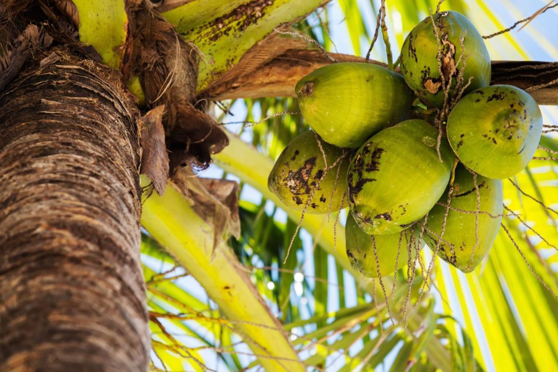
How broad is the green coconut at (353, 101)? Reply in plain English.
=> From the image, the width of the green coconut at (353, 101) is estimated at 0.5 ft.
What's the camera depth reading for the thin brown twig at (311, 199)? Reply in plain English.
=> In camera coordinates, the thin brown twig at (311, 199) has a depth of 5.6 ft.
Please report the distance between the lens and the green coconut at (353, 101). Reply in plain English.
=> The green coconut at (353, 101) has a depth from the camera of 5.3 ft.
